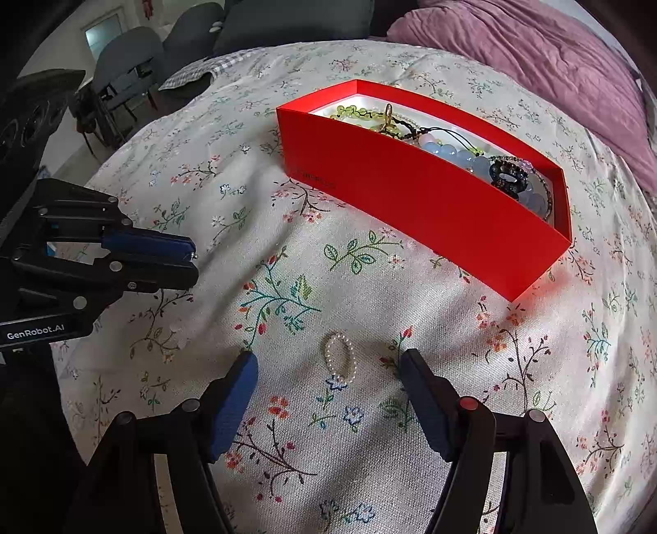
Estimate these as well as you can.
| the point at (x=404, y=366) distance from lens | 0.103 m |
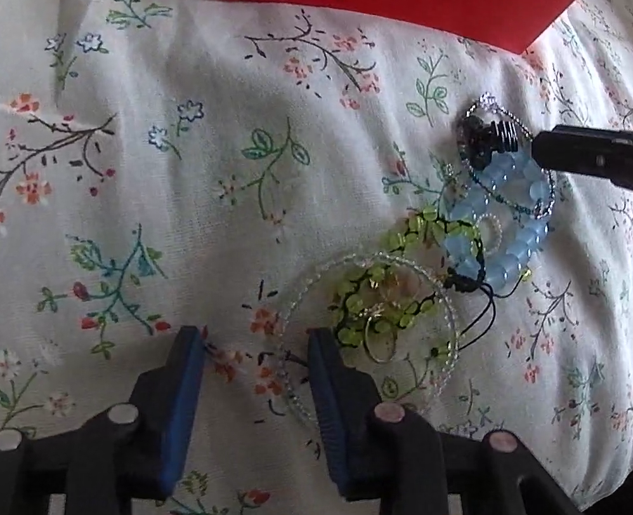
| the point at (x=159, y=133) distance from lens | 0.114 m |
